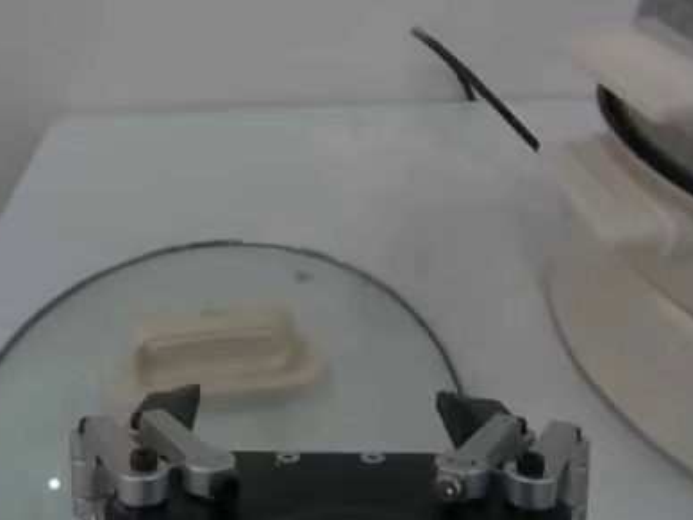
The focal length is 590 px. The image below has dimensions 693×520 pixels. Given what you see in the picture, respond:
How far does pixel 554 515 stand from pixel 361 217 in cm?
34.0

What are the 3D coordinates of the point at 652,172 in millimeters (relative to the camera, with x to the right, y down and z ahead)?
(135, -39, 274)

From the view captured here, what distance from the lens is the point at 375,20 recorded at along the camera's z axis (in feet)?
1.903

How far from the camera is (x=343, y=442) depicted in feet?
1.039

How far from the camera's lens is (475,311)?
404mm

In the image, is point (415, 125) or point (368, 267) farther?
point (415, 125)

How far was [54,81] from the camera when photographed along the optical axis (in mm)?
565

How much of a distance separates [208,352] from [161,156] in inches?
11.50

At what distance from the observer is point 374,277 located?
0.413 metres

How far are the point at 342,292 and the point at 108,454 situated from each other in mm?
259

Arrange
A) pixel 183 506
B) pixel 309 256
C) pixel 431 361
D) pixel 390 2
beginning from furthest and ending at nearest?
pixel 390 2 > pixel 309 256 > pixel 431 361 > pixel 183 506

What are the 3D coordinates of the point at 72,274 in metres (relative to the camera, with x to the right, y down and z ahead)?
(-0.199, 0.010, 0.407)

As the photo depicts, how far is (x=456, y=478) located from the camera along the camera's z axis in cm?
15.0

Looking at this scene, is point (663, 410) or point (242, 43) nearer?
point (663, 410)

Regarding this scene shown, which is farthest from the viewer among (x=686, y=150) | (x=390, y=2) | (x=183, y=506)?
(x=390, y=2)

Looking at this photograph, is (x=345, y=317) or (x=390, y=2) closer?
(x=345, y=317)

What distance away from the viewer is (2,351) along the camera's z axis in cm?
34.5

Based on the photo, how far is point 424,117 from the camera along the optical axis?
60.7 centimetres

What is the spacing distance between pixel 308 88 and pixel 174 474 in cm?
52.0

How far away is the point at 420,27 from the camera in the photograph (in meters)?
0.593

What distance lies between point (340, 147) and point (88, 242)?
0.244m

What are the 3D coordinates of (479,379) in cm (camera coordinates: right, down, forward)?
(7.9, 7.2, 36.2)

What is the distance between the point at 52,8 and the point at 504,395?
512 millimetres
